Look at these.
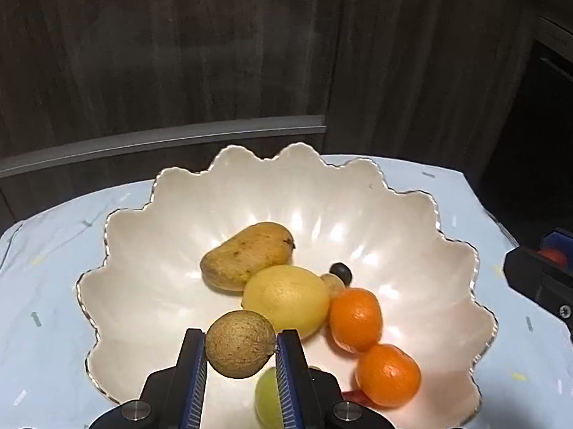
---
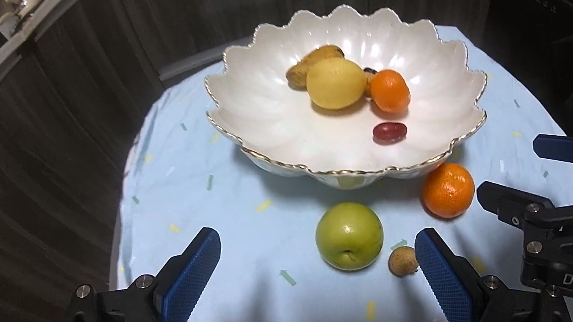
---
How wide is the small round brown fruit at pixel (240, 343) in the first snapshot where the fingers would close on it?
Width-wise, the small round brown fruit at pixel (240, 343) in the first snapshot comes in at 2.2 centimeters.
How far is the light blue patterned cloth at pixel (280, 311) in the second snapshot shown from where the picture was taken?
The light blue patterned cloth at pixel (280, 311) in the second snapshot shown is at a depth of 15.7 centimeters.
